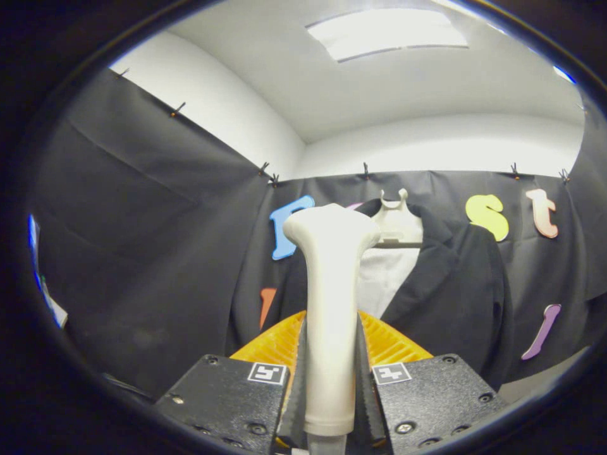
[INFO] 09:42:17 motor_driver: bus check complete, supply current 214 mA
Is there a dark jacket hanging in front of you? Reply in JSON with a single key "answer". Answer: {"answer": "yes"}
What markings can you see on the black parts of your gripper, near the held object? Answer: Each side has a small square black-and-white marker on it.
What's the distance to the spot at pixel (291, 343) from the camera position? I need it in mm. Answer: 90
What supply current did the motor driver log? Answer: 214 mA
At what distance from the camera does the steamer at (331, 303) appear? I need it in mm. Answer: 110
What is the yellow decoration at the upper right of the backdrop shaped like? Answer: It is shaped like the letter S.
camera to the spot at pixel (279, 356) distance pls
I need it in mm. Answer: 76
I'm trying to tell which is farther from the camera, the spot at pixel (344, 237) or the spot at pixel (361, 335). Answer: spot at pixel (344, 237)
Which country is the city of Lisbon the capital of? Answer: Portugal
